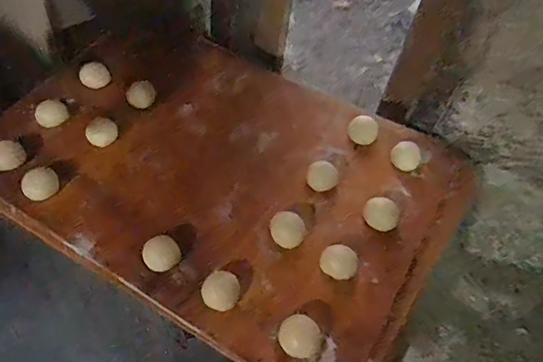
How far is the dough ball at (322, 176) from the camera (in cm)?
62.3
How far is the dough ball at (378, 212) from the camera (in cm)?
59.3
